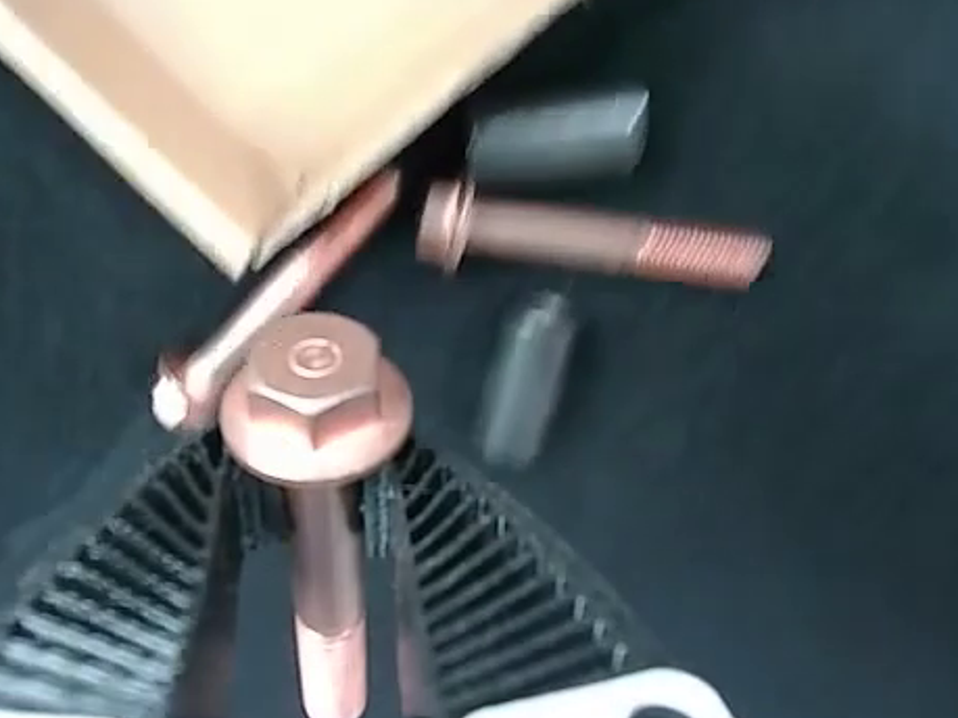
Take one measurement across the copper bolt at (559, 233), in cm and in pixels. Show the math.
Physical span ≈ 7.4 cm
Endpoints: (421, 224), (771, 247)
Apparent span = sqrt((771 - 421)^2 + (247 - 224)^2) = 351 px
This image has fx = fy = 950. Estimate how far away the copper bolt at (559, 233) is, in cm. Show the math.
Distance = focal length * physical span / apparent span = 950 * 7.4 / 351 = 20.0 cm
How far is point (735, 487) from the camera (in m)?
0.220
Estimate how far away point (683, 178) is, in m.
0.195
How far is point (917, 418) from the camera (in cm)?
21.2
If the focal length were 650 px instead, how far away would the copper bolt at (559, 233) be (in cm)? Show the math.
Distance = focal length * physical span / apparent span = 650 * 7.4 / 351 = 13.7 cm
